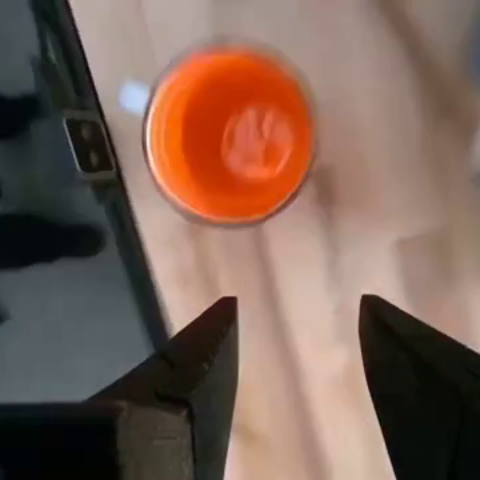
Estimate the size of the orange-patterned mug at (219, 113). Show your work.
Real size ~ 8.4 cm
Opposite edges: (193, 52), (265, 217)
Size in the image = sqrt((265 - 193)**2 + (217 - 52)**2) = 180 px
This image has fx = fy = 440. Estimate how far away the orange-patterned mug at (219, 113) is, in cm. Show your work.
Depth = focal length * real size / size in the image = 440 * 8.4 / 180 = 20.5 cm
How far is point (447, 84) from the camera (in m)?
0.28
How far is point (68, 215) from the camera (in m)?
1.24
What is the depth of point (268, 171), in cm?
21.9
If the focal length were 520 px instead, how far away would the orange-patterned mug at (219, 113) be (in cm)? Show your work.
Depth = focal length * real size / size in the image = 520 * 8.4 / 180 = 24.3 cm
